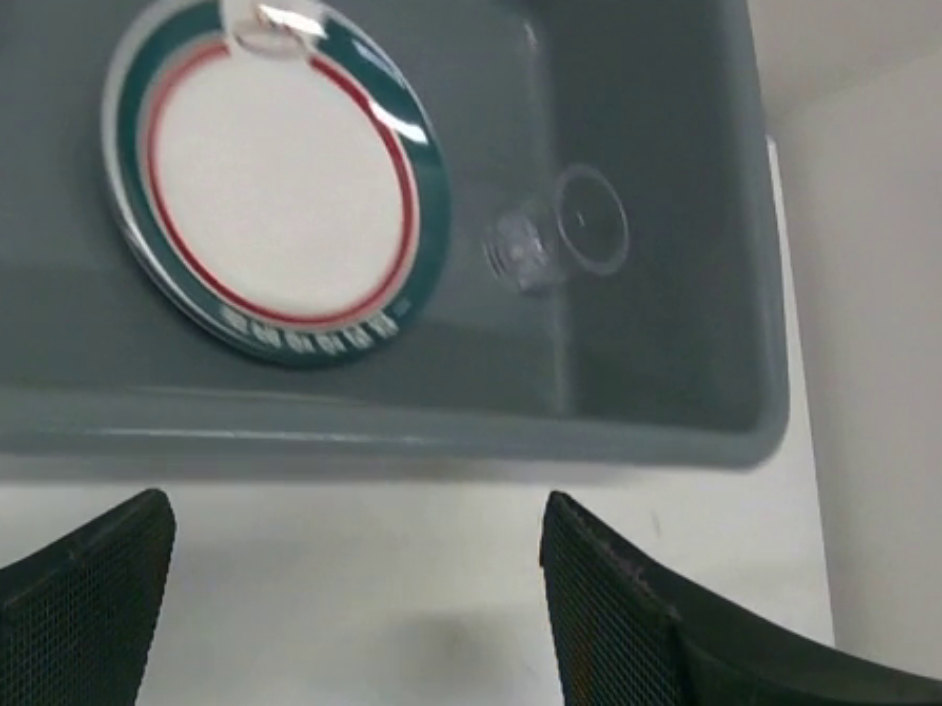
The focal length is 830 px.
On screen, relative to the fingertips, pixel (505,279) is higher.
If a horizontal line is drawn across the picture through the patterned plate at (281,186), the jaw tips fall below it.
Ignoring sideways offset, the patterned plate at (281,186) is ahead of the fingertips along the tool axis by 0.291m.
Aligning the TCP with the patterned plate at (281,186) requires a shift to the left.
